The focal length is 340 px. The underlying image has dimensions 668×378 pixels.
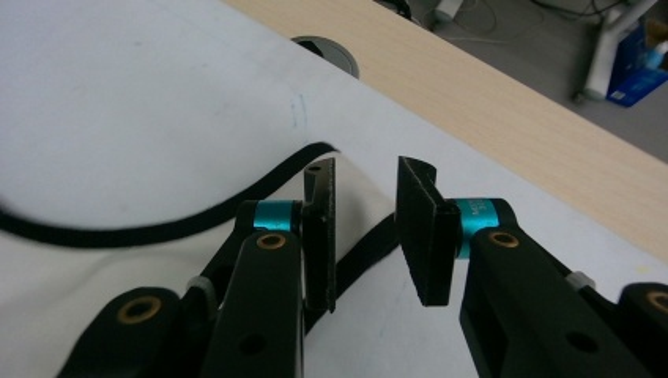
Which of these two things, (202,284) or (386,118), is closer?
(202,284)

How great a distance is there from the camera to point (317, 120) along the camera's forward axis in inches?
6.76

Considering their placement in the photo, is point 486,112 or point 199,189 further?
point 486,112

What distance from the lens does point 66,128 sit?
150 mm

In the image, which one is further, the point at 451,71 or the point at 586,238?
the point at 451,71

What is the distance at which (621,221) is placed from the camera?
188mm

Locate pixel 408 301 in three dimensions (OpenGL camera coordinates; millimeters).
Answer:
(31, -47, -141)

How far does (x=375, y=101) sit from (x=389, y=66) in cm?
4.7

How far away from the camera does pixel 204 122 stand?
0.162m

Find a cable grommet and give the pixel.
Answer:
[328, 51]

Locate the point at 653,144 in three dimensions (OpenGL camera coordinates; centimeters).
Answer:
(105.9, 14.7, -112.8)

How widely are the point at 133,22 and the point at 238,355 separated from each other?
0.197 m

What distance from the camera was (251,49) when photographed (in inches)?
7.28

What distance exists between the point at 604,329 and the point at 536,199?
13.9 centimetres

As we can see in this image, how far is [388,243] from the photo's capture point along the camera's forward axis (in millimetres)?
150

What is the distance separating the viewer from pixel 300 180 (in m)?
0.156

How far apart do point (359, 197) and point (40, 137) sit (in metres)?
0.142

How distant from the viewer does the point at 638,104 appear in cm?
119.4
